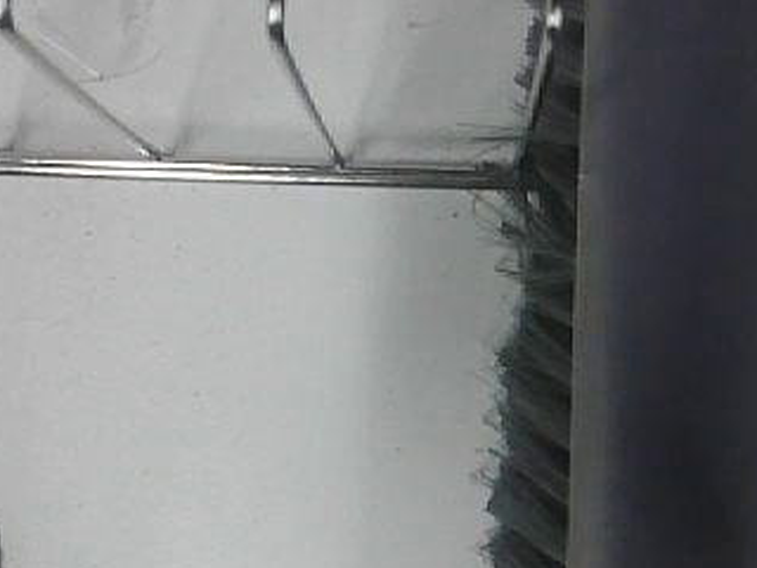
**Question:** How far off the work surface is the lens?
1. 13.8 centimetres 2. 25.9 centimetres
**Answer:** 2

